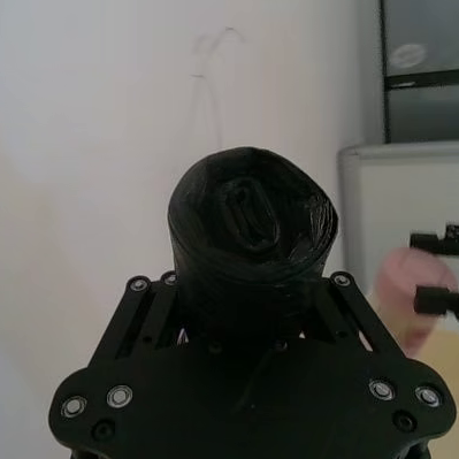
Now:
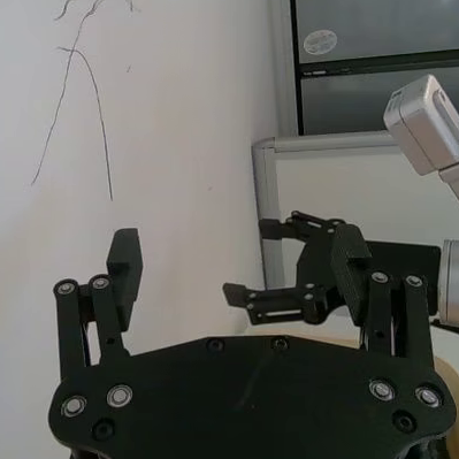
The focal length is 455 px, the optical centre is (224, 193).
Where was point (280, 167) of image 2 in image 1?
[365, 172]
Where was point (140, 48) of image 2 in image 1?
[246, 71]
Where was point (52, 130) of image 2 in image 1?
[185, 135]
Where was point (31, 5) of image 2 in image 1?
[177, 47]
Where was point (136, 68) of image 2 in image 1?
[242, 87]
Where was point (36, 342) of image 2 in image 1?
hidden
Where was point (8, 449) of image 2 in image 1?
hidden
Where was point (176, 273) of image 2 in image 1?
hidden
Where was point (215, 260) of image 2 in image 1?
hidden
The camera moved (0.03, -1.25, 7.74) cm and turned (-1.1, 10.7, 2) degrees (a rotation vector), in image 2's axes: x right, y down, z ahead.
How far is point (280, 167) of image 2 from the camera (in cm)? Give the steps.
In image 1: (365, 172)
Lens distortion: small
Corrected for the turn = (365, 172) rotated by (1.1, -10.7, -2) degrees = (275, 161)
Shift in y = 161 - 167 = -6 px, too small to triangulate
Depth by eye ≈ 77.3 cm
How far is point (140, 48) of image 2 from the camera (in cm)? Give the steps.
In image 1: (246, 71)
Lens distortion: small
Corrected for the turn = (246, 71) rotated by (1.1, -10.7, -2) degrees = (156, 61)
Shift in x = 156 - 140 = 16 px
Pixels from centre = 156 - 224 = -68 px
Depth = (focal length * move right - pixels from centre * move ahead) / shift = (455 * 0.03 - (-68) * 7.74) / 16 = (13.65 - (-526.32)) / 16 = 539.97 / 16 = 33.7 cm
